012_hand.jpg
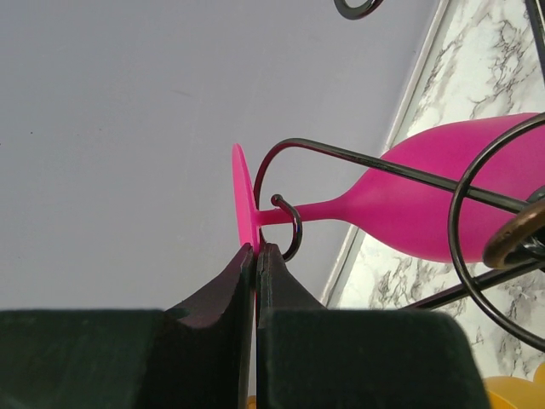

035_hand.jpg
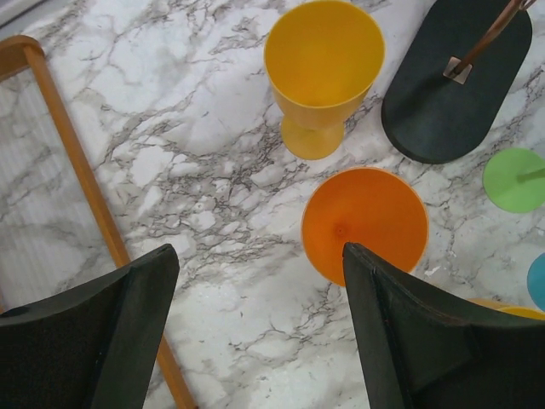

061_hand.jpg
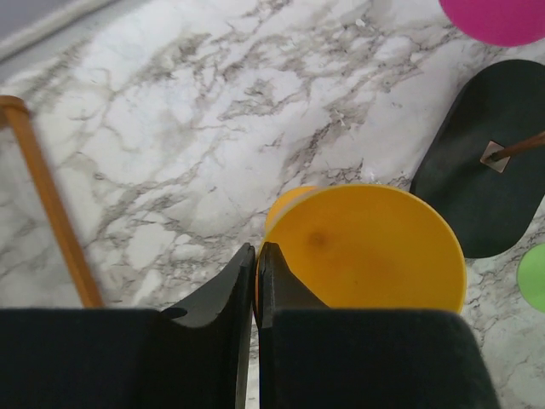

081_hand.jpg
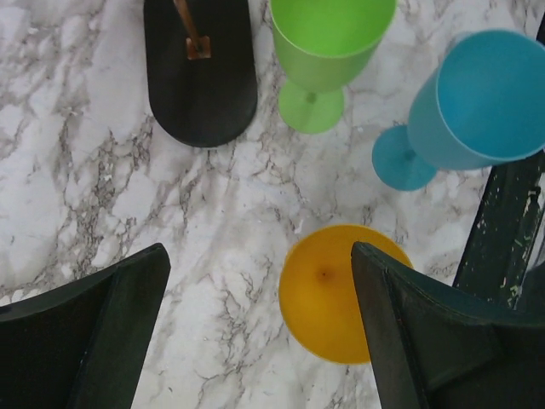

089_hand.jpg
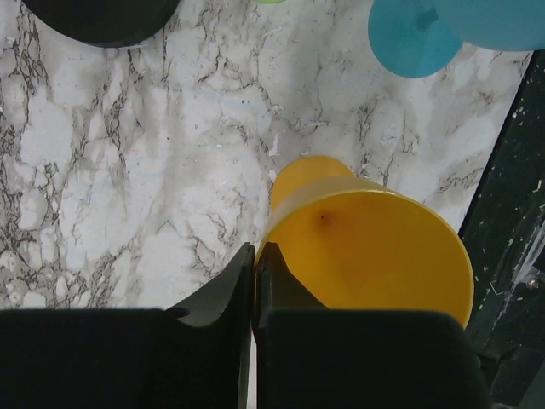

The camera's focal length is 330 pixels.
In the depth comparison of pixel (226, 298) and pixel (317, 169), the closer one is pixel (226, 298).
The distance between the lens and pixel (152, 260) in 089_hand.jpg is 29.8 centimetres.
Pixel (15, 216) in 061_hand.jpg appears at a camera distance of 36.7 centimetres.
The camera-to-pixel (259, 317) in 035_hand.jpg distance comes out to 38.2 centimetres.
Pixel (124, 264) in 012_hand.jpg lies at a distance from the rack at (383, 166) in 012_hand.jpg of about 41.8 centimetres.
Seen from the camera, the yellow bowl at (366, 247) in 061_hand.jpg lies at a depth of 18.1 centimetres.
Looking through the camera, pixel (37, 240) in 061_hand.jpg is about 36.4 centimetres away.
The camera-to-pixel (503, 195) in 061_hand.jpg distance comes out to 33.6 centimetres.
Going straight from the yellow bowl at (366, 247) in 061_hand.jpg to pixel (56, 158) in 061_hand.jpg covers 36.0 centimetres.
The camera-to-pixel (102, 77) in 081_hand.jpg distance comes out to 38.8 centimetres.
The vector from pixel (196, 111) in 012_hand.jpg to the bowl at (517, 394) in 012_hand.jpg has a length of 40.0 centimetres.
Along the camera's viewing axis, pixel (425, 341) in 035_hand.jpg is 7.0 centimetres out.
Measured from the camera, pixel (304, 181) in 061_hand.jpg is 36.2 centimetres away.
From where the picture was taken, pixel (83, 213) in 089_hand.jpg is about 28.7 centimetres away.
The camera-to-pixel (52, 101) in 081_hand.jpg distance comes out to 38.7 centimetres.
